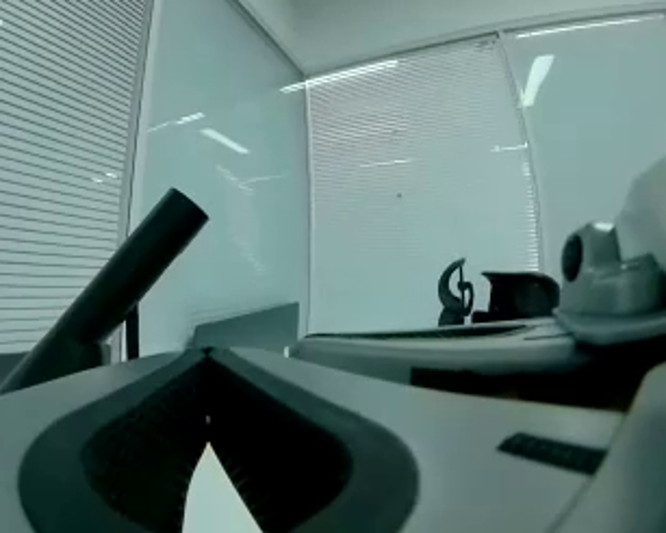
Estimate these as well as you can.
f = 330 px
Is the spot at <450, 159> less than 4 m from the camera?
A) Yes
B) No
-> A)
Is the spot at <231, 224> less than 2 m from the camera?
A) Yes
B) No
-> A)
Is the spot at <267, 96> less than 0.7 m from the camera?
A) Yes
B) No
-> B)
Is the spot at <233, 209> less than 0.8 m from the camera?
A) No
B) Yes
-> A)
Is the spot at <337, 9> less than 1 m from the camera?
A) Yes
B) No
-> B)
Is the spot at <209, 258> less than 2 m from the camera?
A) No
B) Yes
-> B)
